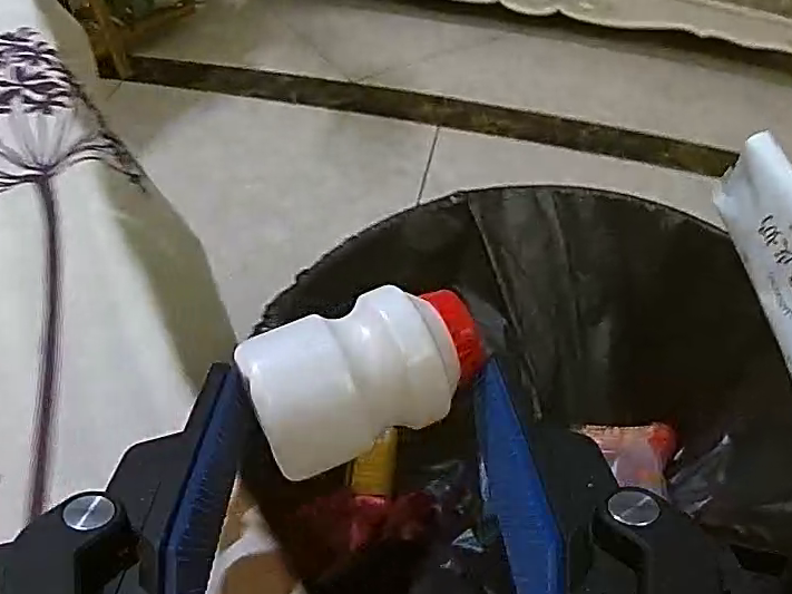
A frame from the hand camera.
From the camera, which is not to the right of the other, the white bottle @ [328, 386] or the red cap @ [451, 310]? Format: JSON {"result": "the white bottle"}
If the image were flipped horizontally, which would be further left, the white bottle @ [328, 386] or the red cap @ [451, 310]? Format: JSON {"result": "the red cap"}
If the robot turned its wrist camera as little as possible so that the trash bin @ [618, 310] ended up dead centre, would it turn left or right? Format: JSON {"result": "right"}
